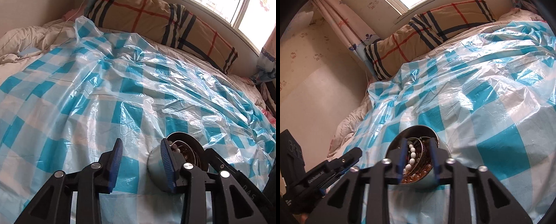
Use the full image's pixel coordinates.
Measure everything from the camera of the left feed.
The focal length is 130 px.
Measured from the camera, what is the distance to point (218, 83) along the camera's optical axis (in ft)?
1.832

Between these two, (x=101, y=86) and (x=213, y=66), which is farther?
(x=213, y=66)

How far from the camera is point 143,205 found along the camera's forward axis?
14.1 centimetres

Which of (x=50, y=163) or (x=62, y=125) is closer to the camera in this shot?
(x=50, y=163)

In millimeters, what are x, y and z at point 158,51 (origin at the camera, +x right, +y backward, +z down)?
(115, -638, -339)

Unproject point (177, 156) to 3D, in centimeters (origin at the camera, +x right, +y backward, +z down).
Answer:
(3.1, -9.2, 3.5)

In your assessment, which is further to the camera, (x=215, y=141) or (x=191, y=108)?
(x=191, y=108)

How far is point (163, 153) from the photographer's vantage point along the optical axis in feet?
0.341

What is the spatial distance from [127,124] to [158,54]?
1.642 ft

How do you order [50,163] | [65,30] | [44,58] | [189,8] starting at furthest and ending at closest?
[189,8], [65,30], [44,58], [50,163]

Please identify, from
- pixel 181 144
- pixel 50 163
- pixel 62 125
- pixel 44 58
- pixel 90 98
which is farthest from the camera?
pixel 44 58

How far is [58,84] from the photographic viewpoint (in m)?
0.226

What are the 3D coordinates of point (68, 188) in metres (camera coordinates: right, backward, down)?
(-0.044, -0.060, 0.048)

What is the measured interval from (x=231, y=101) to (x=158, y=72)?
1.296 feet

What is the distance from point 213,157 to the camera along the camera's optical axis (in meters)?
0.150

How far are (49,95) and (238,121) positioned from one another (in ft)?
1.913

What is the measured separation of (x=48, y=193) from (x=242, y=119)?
24.02 inches

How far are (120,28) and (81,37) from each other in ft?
0.947

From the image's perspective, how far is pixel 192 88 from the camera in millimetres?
445

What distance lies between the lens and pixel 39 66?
0.819 ft

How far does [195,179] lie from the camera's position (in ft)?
0.201

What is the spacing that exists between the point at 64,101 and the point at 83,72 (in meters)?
0.109

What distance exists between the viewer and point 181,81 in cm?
46.3
